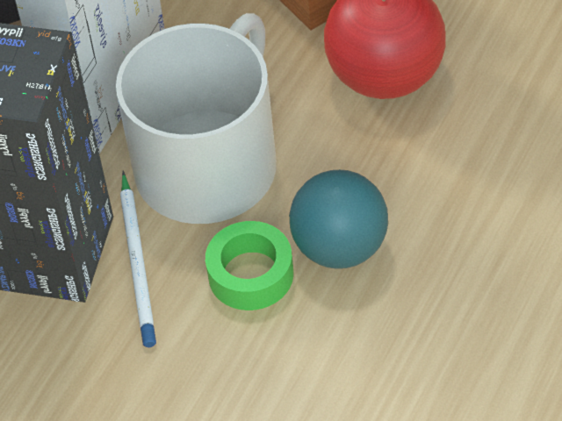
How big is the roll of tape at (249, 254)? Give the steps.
True size ≈ 5.3 cm
Edge pixels: (249, 221), (249, 310)
Size in pixels = 310 - 221 = 89 px
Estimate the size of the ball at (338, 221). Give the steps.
True size ≈ 5.6 cm
Edge pixels: (338, 169), (338, 268)
Size in pixels = 268 - 169 = 99 px
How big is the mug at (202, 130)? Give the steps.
True size ≈ 11.8 cm
Edge pixels: (184, 24), (218, 221)
Size in pixels = sqrt((218 - 184)^2 + (221 - 24)^2) = 200 px
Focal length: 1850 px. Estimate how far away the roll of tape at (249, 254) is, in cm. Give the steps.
Depth = focal length * true size / size in pixels = 1850 * 5.3 / 89 = 110.2 cm
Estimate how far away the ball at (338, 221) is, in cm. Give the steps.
Depth = focal length * true size / size in pixels = 1850 * 5.6 / 99 = 104.6 cm
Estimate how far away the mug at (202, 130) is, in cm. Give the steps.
Depth = focal length * true size / size in pixels = 1850 * 11.8 / 200 = 109.2 cm
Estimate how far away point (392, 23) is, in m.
1.096
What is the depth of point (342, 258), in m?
1.041
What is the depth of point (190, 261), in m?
1.083
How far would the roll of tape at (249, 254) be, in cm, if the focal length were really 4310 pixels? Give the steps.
Depth = focal length * true size / size in pixels = 4310 * 5.3 / 89 = 256.7 cm
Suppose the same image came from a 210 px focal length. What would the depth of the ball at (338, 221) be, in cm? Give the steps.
Depth = focal length * true size / size in pixels = 210 * 5.6 / 99 = 11.9 cm
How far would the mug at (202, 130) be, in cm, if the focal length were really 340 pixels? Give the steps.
Depth = focal length * true size / size in pixels = 340 * 11.8 / 200 = 20.1 cm
